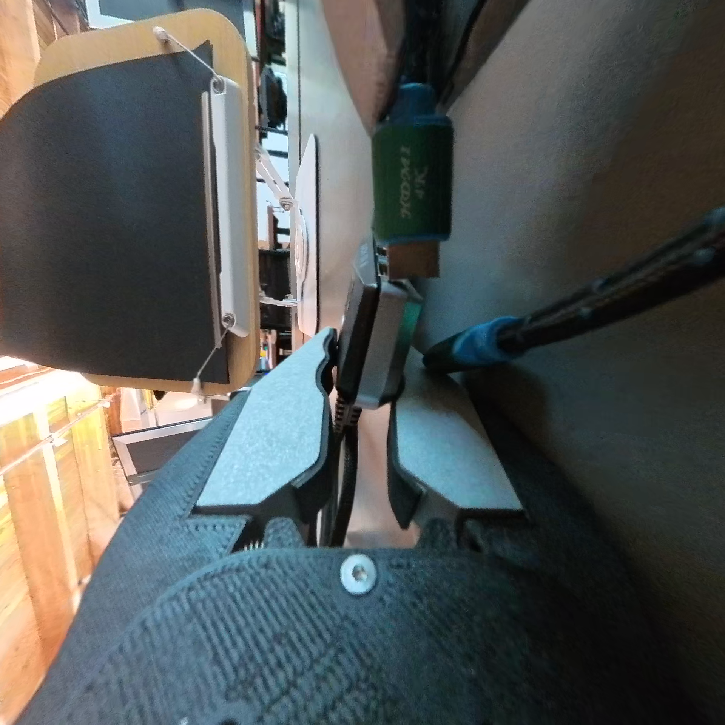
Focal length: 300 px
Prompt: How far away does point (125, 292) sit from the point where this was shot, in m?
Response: 0.310 meters

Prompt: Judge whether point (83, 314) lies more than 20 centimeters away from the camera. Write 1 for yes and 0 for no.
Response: 1

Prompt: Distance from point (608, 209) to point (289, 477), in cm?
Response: 8.8 centimeters

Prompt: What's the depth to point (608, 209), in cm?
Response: 6.2 centimeters

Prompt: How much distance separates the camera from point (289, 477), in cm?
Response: 6.9 centimeters

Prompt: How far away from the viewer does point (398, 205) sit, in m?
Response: 0.076 meters

